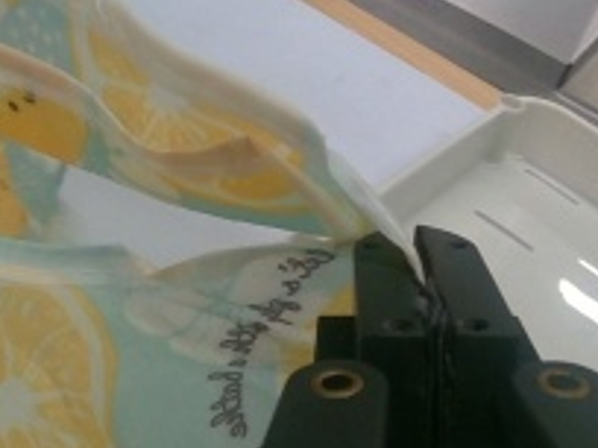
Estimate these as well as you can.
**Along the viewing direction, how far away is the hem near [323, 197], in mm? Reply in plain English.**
Along the camera's viewing axis, the hem near [323, 197] is 142 mm out.

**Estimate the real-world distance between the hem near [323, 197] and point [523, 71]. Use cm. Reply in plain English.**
The hem near [323, 197] and point [523, 71] are 160.1 cm apart.

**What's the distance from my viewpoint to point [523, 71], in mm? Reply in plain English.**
The distance from the camera to point [523, 71] is 1589 mm.

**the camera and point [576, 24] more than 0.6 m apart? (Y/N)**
Y

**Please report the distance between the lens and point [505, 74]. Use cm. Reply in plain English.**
Point [505, 74] sits 157.3 cm from the camera.

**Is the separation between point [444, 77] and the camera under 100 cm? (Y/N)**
Y

